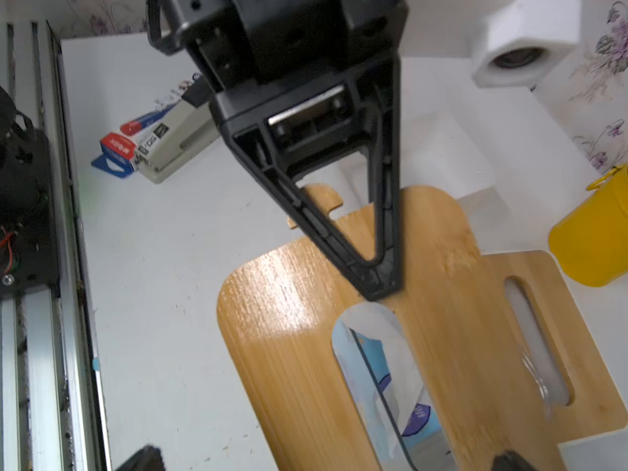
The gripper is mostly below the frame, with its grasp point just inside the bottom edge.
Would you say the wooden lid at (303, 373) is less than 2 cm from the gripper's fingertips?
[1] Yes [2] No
[2] No

